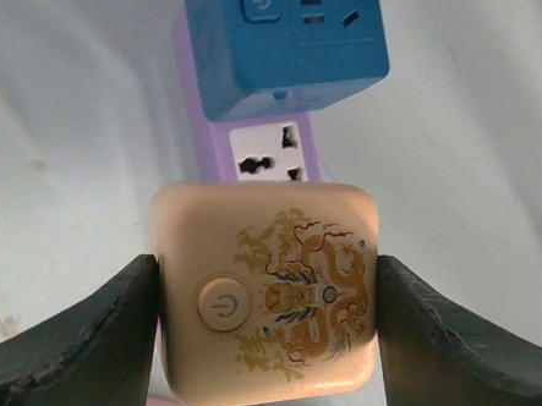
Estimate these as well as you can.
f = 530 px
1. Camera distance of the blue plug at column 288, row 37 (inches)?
Approx. 7.0 in
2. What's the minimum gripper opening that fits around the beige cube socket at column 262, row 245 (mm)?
Approx. 53 mm
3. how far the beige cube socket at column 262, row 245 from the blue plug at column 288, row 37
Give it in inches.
Approx. 3.3 in
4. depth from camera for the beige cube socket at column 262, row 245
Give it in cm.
Approx. 12.9 cm
